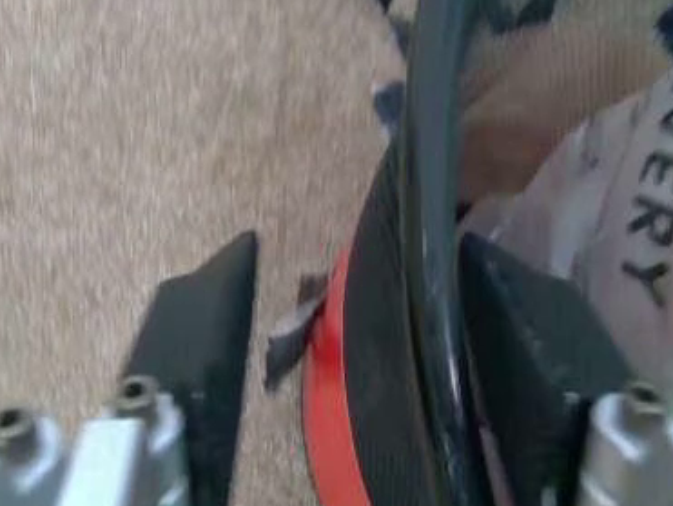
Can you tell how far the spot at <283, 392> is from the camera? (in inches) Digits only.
13.5
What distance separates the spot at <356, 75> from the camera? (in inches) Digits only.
15.6
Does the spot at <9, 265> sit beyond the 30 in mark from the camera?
No
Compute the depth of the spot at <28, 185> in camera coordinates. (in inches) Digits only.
13.1
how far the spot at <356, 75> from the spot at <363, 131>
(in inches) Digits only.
1.2
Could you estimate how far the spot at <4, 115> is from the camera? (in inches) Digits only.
13.2
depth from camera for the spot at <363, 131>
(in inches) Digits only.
15.3
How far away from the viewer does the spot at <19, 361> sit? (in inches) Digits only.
12.3
